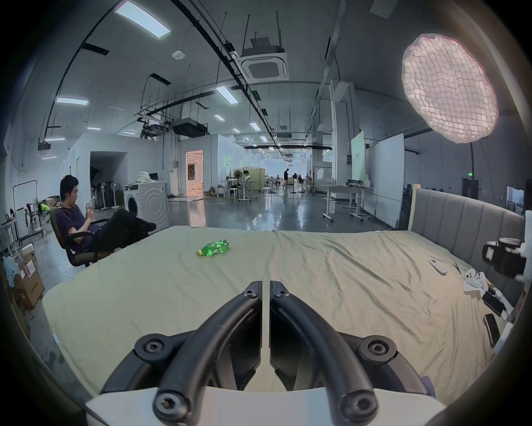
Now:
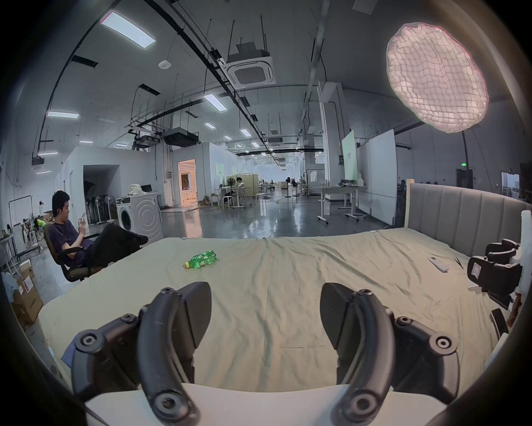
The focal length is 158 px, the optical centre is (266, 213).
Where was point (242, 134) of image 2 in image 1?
[251, 127]
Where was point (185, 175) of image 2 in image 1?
[192, 166]
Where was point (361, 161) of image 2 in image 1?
[369, 162]
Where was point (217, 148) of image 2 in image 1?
[225, 140]
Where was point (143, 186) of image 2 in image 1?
[151, 174]
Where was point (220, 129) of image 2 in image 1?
[229, 121]
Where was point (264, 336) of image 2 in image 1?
hidden
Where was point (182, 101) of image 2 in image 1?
[193, 92]
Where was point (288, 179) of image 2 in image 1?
[295, 175]
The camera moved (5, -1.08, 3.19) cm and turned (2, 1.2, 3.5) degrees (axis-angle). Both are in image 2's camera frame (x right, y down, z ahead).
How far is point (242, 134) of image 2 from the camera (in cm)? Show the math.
Match in image 1: (251, 127)
Lens distortion: too large to triangulate
Depth ≈ 730.9 cm
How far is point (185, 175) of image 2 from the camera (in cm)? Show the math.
Match in image 1: (192, 166)
Lens distortion: too large to triangulate
Depth ≈ 681.2 cm
